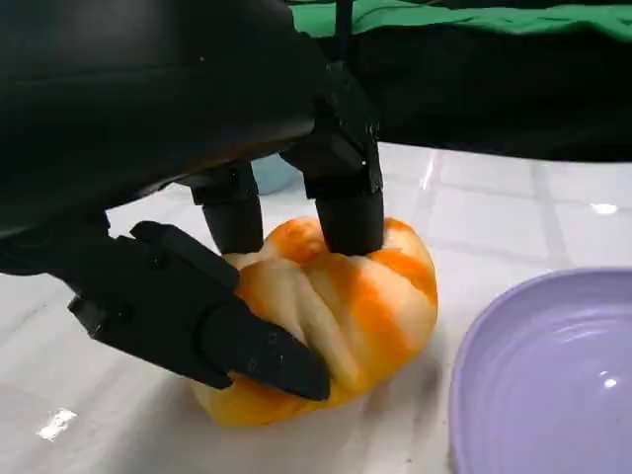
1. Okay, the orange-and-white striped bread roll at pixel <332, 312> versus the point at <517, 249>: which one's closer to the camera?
The orange-and-white striped bread roll at pixel <332, 312>.
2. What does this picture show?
A black robotic hand grips an orange and cream bread-like object above a shiny white surface, with a light purple plate to the right.
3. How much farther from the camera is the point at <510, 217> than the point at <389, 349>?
Roughly 6.6 inches.
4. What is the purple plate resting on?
A shiny white surface
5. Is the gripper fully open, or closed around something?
Closed around something
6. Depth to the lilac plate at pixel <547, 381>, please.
Roughly 6.5 inches.
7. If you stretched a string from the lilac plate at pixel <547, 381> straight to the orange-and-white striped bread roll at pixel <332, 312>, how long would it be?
Roughly 4.1 inches.
